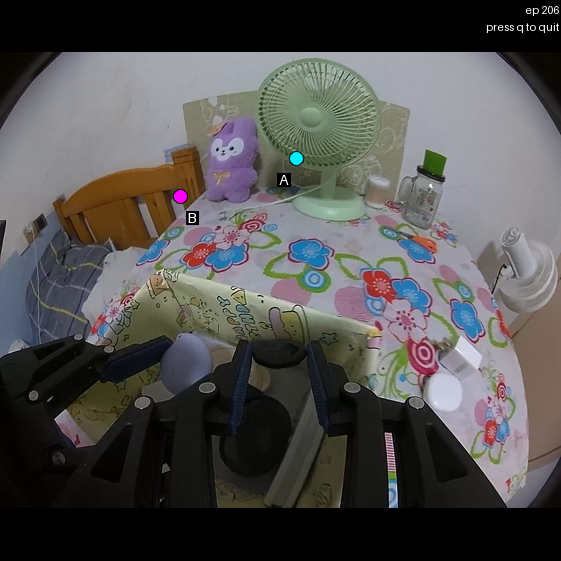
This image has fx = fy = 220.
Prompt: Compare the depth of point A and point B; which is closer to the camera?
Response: point A

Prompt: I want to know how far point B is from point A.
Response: 449 mm

